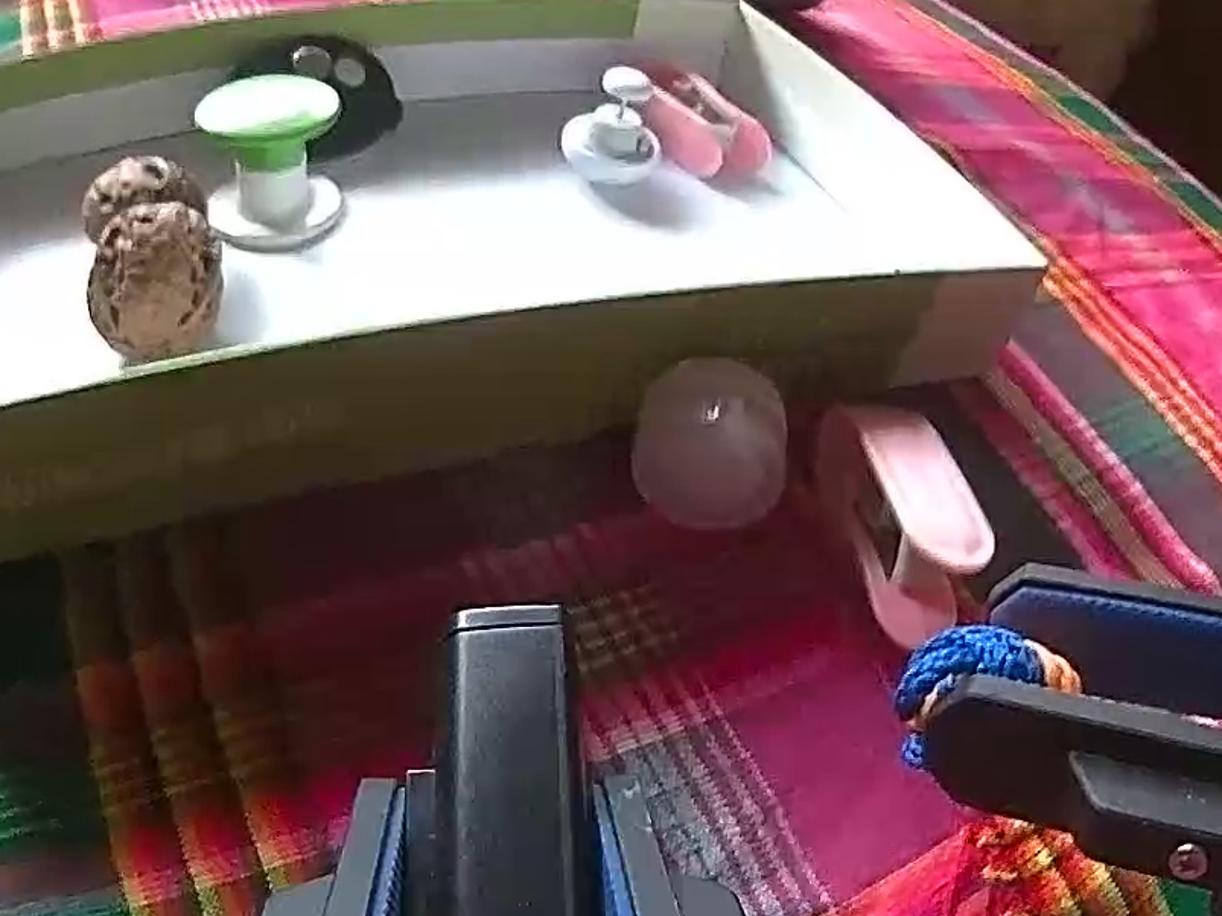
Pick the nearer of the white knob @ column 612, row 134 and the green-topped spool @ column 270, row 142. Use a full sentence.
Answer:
Between the white knob @ column 612, row 134 and the green-topped spool @ column 270, row 142, the one closer to the camera is the green-topped spool.
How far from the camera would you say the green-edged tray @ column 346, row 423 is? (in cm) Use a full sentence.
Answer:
The distance from the camera to the green-edged tray @ column 346, row 423 is 15 centimeters.
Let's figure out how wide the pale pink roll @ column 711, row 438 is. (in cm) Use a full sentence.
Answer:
The breadth of the pale pink roll @ column 711, row 438 is about 3 centimeters.
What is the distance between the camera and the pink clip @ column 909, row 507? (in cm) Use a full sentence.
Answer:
Relative to the camera, the pink clip @ column 909, row 507 sits at a depth of 15 centimeters.
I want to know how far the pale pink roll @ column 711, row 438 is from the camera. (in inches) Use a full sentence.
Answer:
The pale pink roll @ column 711, row 438 sits 6 inches from the camera.
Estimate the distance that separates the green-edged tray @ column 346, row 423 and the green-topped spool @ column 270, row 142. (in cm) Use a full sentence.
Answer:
distance from the green-edged tray @ column 346, row 423 to the green-topped spool @ column 270, row 142 is roughly 8 centimeters
